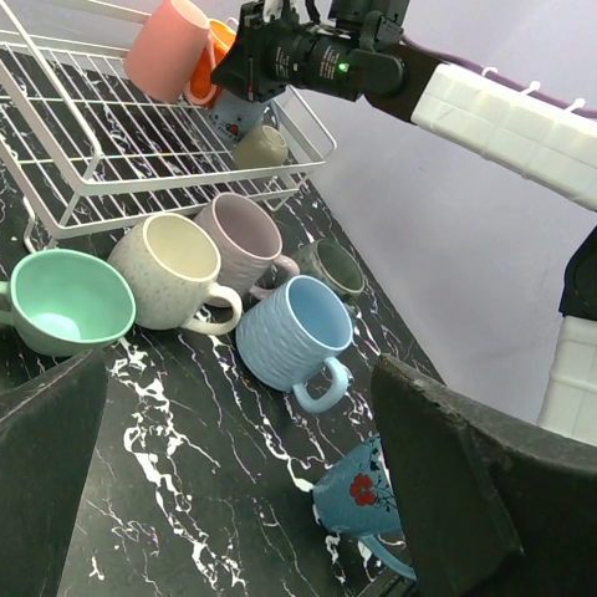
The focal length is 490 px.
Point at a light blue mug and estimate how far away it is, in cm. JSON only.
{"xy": [294, 335], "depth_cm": 47.0}
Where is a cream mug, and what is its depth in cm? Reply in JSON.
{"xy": [183, 260], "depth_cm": 46.1}
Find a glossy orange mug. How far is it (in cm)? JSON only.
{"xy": [199, 90], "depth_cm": 64.5}
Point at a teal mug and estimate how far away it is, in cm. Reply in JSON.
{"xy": [70, 305], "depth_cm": 41.0}
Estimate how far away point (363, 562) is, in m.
0.463
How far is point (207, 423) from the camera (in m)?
0.447
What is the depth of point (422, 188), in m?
0.770
